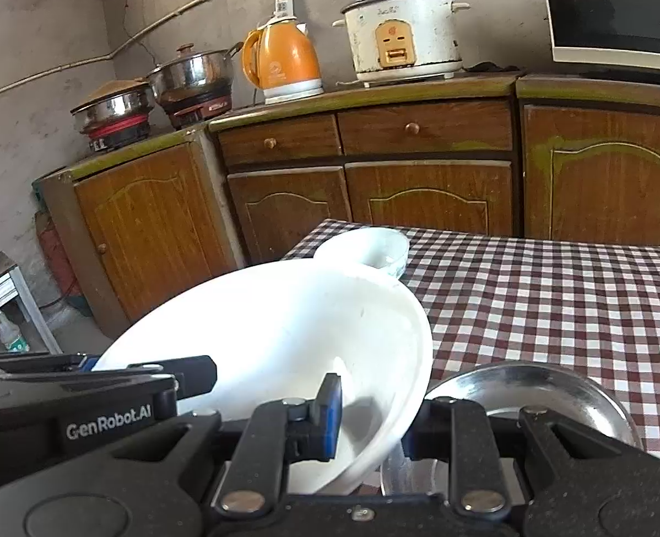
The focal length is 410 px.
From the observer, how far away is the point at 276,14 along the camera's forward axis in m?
1.206

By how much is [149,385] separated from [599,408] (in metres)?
0.341

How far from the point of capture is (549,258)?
21.63 inches

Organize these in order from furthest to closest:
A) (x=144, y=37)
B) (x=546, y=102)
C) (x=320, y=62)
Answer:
1. (x=144, y=37)
2. (x=320, y=62)
3. (x=546, y=102)

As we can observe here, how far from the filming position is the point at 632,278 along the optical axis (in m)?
0.452

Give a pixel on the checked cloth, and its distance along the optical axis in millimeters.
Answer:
(637, 316), 391 millimeters

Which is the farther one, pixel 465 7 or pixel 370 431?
pixel 465 7

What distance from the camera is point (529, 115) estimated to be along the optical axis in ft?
2.056

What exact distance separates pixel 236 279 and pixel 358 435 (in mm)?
92

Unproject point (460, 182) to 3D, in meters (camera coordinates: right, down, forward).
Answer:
(0.255, -0.172, 0.771)

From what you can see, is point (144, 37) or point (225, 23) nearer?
point (225, 23)

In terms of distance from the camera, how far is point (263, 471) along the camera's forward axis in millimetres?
64

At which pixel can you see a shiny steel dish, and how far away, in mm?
[532,393], 330 mm

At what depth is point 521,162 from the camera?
2.291ft

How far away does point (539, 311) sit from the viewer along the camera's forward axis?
451 millimetres

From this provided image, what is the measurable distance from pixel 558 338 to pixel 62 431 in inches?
18.05

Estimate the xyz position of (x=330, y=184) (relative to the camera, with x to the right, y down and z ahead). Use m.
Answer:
(-0.001, -0.192, 0.927)

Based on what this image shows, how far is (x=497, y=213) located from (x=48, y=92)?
2.041m

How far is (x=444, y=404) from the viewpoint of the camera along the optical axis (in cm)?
9.5
